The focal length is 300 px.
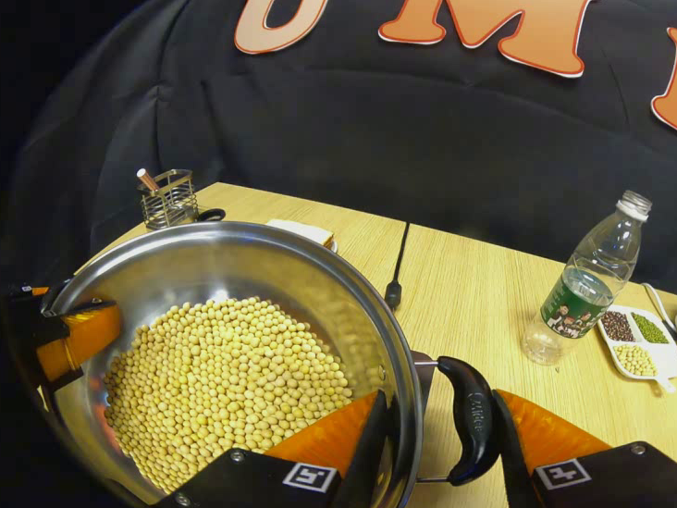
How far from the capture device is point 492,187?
0.485 meters

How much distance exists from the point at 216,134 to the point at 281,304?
0.632m

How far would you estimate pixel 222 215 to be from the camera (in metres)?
0.482

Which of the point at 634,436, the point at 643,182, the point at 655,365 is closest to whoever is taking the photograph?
the point at 634,436

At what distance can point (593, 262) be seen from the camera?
0.578 feet

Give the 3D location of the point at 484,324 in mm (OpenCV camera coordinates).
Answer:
(158, 90, 291)

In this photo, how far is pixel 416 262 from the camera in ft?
1.284

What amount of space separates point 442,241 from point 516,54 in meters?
0.392

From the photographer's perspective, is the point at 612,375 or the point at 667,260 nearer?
the point at 612,375

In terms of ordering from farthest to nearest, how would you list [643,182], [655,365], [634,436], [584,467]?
[643,182] → [655,365] → [634,436] → [584,467]

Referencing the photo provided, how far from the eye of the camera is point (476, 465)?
74mm

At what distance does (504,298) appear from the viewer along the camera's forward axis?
1.088ft

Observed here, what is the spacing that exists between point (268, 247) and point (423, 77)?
1.397 feet

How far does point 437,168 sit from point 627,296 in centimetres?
44.9

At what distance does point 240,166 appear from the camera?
2.233 feet

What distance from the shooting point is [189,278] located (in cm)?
22.8

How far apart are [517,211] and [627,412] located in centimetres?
45.2

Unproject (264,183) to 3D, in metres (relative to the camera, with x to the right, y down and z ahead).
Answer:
(-0.187, -0.188, 0.687)

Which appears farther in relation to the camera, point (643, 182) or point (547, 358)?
point (643, 182)

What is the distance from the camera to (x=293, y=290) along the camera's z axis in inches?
8.59

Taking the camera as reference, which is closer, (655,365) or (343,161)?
(655,365)

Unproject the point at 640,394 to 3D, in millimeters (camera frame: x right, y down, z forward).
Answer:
(322, 190, 162)

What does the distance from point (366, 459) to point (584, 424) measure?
0.252 meters
